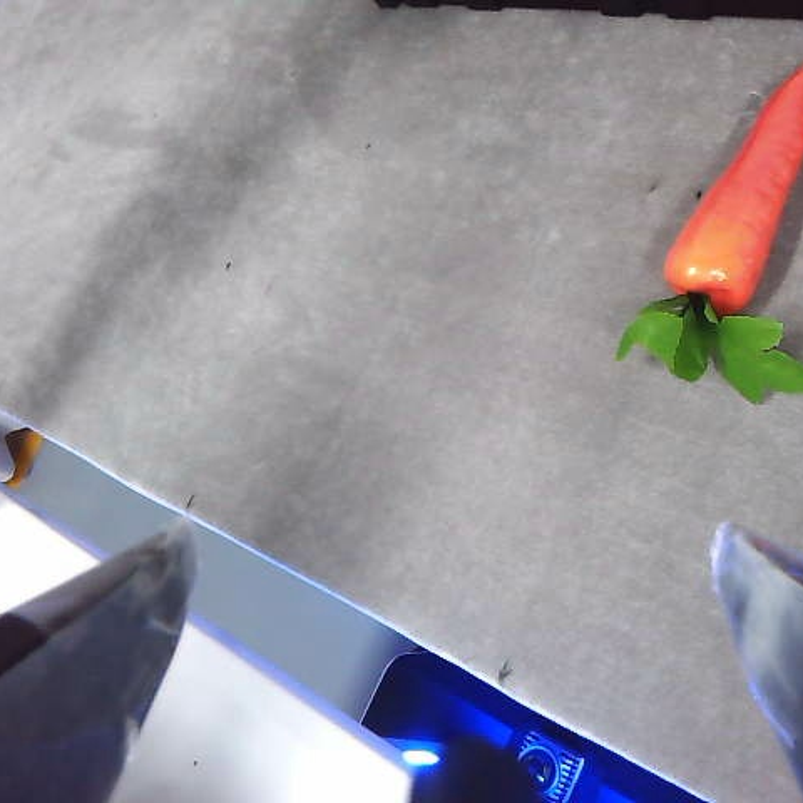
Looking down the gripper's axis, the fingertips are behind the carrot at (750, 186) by 0.231m.
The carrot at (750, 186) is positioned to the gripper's right.
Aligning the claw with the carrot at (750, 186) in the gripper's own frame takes 0.128m right and 0.039m up.
